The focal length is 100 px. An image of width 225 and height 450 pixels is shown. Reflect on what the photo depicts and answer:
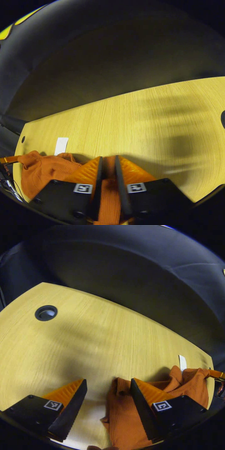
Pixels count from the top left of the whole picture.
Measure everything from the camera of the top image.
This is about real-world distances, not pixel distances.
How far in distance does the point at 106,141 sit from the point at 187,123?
17.0cm

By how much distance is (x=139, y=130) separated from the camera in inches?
7.32

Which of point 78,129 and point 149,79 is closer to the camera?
point 149,79

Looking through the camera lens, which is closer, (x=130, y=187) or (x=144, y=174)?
(x=130, y=187)

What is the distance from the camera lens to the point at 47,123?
0.341m

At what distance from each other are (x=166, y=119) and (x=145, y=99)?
7.5 centimetres

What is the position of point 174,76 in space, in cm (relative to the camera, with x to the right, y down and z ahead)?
(14.9, -9.8, 19.5)

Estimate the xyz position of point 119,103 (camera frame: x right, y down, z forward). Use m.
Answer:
(0.017, -0.026, 0.249)

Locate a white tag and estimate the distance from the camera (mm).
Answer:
[61, 145], 242 mm

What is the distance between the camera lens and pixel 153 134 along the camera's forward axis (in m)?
0.169

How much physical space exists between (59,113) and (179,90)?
1.295ft

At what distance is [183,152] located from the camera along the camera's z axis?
125 mm

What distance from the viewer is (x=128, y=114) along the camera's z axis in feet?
0.720

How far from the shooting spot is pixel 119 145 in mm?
184

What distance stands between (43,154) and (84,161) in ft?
0.603

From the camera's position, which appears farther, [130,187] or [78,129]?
[78,129]

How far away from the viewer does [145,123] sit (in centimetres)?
19.0

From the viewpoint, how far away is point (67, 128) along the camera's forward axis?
0.273 metres
